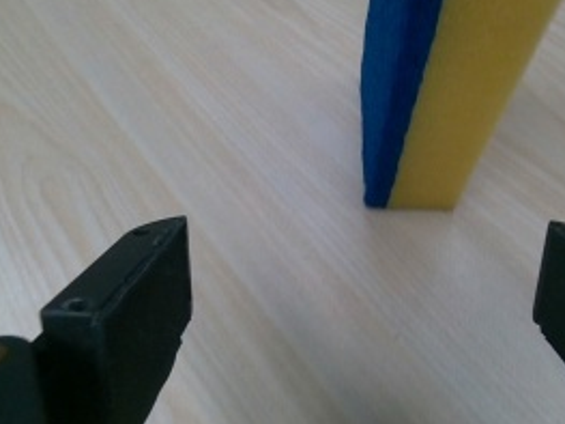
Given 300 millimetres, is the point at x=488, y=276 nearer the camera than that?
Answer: Yes
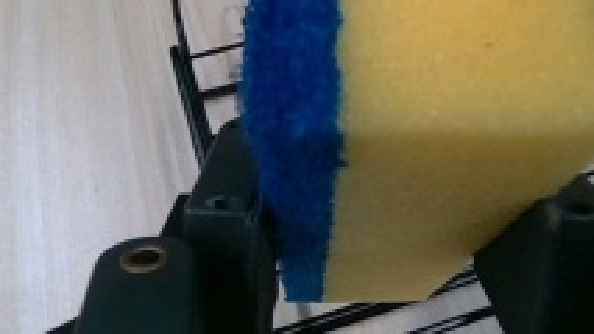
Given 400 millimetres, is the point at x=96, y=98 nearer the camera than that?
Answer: Yes
